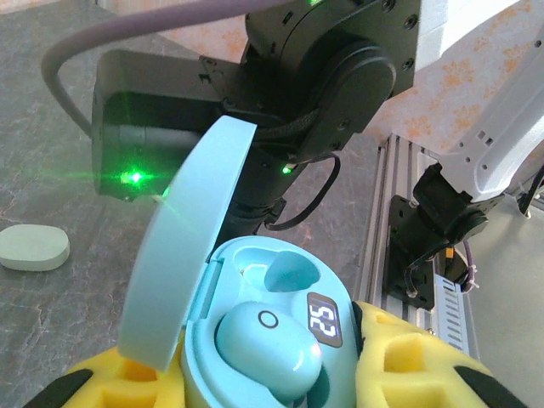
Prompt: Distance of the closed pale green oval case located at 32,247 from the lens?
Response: I'd estimate 30.3 centimeters.

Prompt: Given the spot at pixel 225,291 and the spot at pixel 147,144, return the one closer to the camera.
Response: Pretty sure it's the spot at pixel 225,291.

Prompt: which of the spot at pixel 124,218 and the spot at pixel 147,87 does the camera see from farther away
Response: The spot at pixel 124,218 is further away.

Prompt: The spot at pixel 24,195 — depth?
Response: Maybe 36.1 centimeters.

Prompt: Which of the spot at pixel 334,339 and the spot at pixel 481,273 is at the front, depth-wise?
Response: It's the spot at pixel 334,339.

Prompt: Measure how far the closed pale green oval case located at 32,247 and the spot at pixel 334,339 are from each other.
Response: Estimated: 32.4 centimeters.

